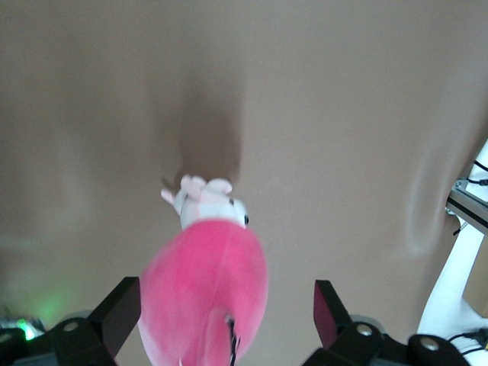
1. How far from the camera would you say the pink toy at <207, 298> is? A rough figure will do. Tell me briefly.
227mm.
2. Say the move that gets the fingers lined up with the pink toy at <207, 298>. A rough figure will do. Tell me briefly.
20mm to the left and 30mm down should do it.
